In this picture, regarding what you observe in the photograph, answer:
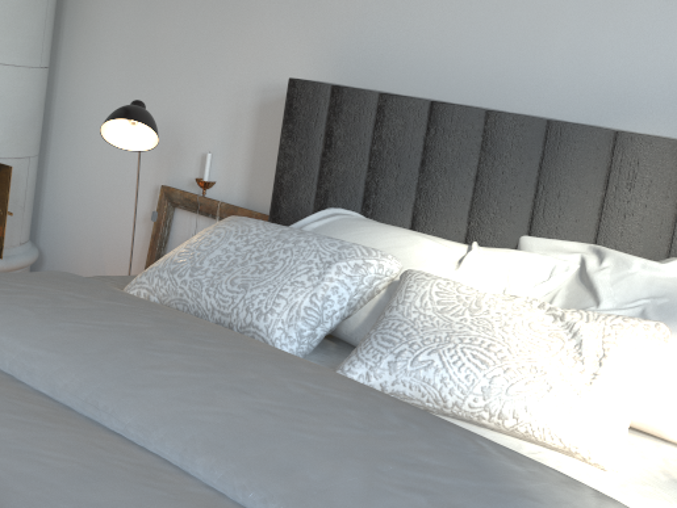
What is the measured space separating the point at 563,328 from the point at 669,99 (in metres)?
0.79

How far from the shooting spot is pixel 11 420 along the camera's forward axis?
1.59 metres

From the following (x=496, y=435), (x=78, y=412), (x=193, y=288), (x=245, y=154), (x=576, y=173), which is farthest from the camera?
(x=245, y=154)

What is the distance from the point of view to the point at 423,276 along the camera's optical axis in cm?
227

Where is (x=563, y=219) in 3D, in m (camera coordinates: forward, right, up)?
(2.63, 0.49, 0.08)

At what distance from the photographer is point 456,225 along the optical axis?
2.83 meters

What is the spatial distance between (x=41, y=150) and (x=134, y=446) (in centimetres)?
291

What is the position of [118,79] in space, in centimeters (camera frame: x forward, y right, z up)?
(399, -76, 61)

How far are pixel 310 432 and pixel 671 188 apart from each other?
3.81 feet

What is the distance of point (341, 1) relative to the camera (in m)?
3.28

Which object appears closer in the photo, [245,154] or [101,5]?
[245,154]

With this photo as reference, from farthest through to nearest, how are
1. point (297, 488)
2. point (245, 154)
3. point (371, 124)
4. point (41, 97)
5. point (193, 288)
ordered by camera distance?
point (41, 97) → point (245, 154) → point (371, 124) → point (193, 288) → point (297, 488)

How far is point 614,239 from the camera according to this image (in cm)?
255

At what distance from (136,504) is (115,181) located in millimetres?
2724

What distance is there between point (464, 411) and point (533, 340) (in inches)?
7.1

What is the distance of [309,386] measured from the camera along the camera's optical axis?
182 cm

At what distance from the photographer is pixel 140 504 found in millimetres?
1405

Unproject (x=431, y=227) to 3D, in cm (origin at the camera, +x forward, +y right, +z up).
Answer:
(288, 23, 6)

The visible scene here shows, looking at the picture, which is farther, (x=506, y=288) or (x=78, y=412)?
(x=506, y=288)

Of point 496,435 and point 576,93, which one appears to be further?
point 576,93

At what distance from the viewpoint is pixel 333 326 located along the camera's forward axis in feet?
7.55

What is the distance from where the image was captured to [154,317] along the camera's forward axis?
2.07 m

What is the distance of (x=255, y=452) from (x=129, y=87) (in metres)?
2.61
